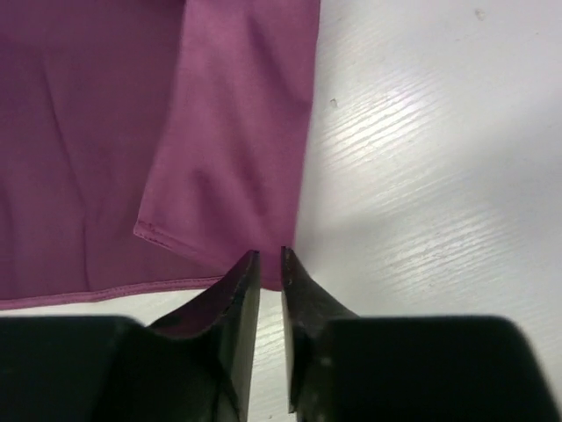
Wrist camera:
### the surface at (291, 64) vs the surface at (120, 396), which is further away
the surface at (291, 64)

### Length of the straight line joining the surface at (291, 64) and the surface at (79, 289)? (Unit: cm)
approximately 20.5 cm

### How far is the surface at (79, 289) from me, looking through this camera? (Unit: cm)
approximately 23.9 cm

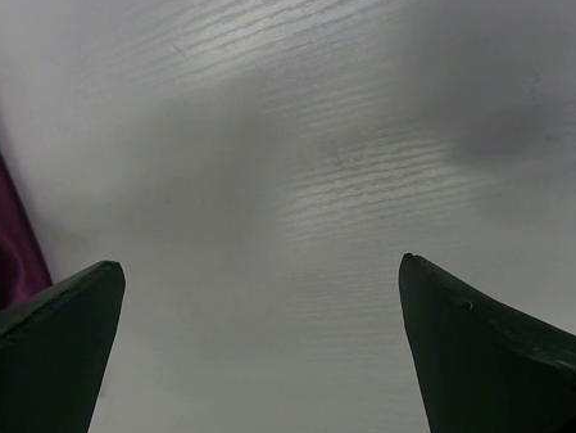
### the surface at (27, 70) vs the surface at (415, 55), which is further away
the surface at (27, 70)

### Length of the straight line joining the surface at (105, 230) and the surface at (110, 225)? (Unit: cm)
approximately 0.6 cm

### How far is the surface at (303, 347) from me, looking through this camera? (Unit: cm)
approximately 25.2 cm

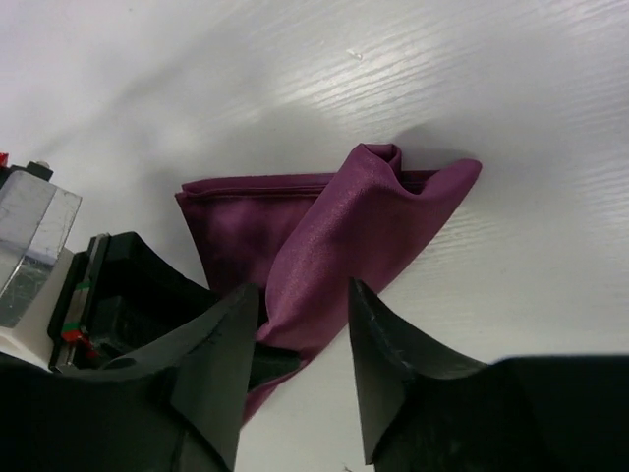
### the surface at (264, 155) vs the surface at (315, 215), which is further away
the surface at (264, 155)

### Length of the straight line joining the surface at (314, 126) and the surface at (264, 155)? (Unit: cm)
approximately 3.6 cm

### How far is the surface at (13, 151) from me, looking through this camera? (Unit: cm)
approximately 32.1 cm

